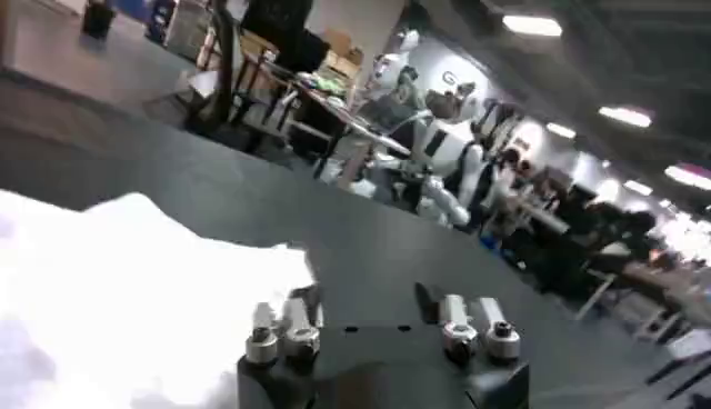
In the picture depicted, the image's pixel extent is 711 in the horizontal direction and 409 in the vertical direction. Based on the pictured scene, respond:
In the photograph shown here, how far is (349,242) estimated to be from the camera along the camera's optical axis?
47.4cm

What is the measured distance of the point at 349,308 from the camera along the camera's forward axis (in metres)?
0.348

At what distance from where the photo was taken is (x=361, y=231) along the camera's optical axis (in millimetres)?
524

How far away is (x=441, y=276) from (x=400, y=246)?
73 millimetres

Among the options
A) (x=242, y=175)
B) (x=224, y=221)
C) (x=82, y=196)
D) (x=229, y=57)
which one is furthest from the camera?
(x=229, y=57)

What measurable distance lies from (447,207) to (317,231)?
1.592m

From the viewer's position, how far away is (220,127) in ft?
5.334

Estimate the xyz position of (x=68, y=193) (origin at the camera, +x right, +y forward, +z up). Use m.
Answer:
(-0.235, 0.299, 0.009)

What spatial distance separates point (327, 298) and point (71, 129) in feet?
1.082

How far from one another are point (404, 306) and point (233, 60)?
148.0 centimetres

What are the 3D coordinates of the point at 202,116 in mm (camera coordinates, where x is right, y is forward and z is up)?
(-696, 1689, 409)

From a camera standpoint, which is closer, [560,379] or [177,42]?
[560,379]

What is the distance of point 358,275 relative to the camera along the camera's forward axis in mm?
412

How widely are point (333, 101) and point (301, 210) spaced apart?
1.832m

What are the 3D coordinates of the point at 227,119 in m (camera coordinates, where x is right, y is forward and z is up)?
(-0.557, 1.615, 0.376)

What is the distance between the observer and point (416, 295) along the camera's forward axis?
1.428 feet

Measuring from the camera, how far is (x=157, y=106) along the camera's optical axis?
307.0cm

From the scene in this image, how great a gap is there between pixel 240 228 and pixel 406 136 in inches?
78.29

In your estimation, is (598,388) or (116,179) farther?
(598,388)

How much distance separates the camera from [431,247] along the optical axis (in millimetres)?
610

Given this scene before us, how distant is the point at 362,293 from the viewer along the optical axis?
15.04 inches

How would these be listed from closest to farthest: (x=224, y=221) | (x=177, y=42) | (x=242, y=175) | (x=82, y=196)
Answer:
1. (x=82, y=196)
2. (x=224, y=221)
3. (x=242, y=175)
4. (x=177, y=42)

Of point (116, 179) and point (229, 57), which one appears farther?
point (229, 57)
